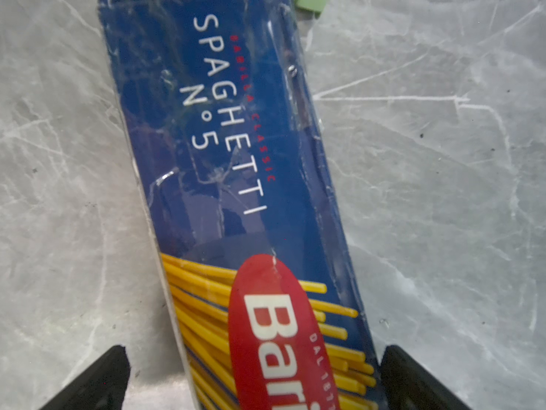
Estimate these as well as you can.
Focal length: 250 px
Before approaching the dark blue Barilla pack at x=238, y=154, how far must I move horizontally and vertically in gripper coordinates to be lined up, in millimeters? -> 5 millimeters to the left and 67 millimeters up
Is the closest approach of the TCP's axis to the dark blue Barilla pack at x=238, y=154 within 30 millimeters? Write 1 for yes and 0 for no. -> 0
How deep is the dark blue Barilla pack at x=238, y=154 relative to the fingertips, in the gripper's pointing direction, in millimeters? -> 23 millimeters
